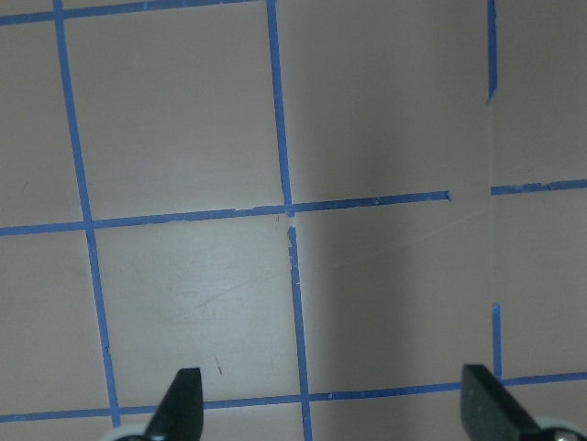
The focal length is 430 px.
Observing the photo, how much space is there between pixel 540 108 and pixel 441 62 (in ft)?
0.414

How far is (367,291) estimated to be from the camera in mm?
514

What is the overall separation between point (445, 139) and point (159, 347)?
424 mm

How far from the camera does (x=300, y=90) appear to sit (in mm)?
484

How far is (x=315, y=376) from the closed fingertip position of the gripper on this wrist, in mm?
392

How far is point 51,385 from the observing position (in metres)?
0.533

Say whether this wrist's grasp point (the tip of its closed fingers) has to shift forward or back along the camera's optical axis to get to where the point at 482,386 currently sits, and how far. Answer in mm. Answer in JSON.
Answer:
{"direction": "back", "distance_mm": 32}

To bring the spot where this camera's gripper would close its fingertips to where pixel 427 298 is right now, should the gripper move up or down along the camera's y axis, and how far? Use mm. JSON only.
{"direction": "down", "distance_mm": 34}

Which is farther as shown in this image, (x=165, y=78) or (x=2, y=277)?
(x=2, y=277)

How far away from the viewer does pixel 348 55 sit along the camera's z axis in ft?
1.570

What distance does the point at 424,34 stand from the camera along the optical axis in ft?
1.557

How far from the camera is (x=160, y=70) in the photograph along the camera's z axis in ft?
1.582

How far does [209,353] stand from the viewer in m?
0.526

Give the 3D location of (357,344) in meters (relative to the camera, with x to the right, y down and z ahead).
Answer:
(0.075, 0.151, 0.523)

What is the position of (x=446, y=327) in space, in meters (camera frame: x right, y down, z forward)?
(0.183, 0.128, 0.519)

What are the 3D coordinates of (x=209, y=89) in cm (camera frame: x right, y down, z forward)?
(-9.8, -15.1, 48.4)

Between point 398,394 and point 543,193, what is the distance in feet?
0.978

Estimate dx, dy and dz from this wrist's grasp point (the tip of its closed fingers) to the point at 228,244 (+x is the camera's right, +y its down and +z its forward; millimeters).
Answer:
(-93, -30, 348)

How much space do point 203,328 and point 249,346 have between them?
61 mm

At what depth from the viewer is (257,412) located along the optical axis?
535 millimetres

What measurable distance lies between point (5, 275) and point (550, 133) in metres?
0.667

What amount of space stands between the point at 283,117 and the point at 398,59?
14.4 cm

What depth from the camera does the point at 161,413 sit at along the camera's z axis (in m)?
0.116
